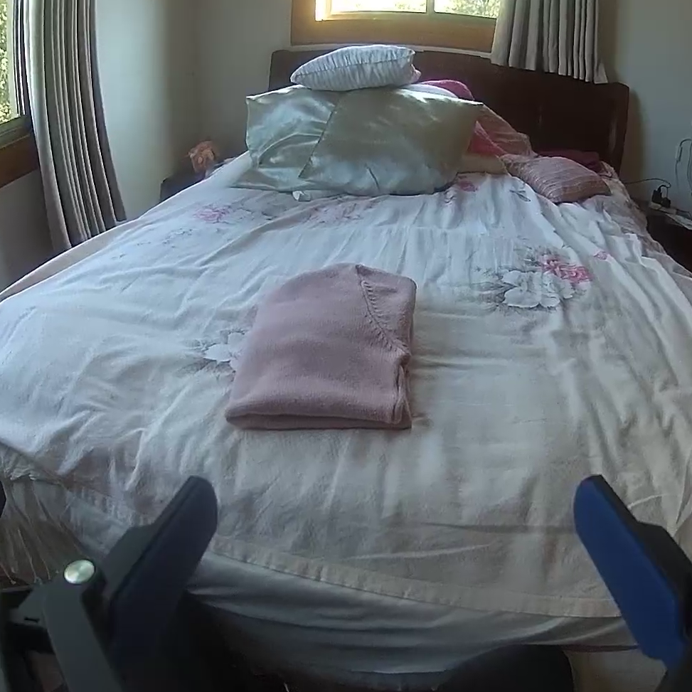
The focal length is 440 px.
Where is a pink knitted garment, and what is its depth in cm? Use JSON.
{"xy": [324, 358], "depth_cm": 52.6}
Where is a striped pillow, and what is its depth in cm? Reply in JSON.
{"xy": [557, 178], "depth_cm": 132.6}
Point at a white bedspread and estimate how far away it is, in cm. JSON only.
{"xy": [570, 352], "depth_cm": 62.3}
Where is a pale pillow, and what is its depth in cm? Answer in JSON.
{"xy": [356, 66], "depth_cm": 110.6}
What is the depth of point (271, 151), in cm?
127.2
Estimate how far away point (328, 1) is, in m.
1.71
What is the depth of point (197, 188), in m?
1.23
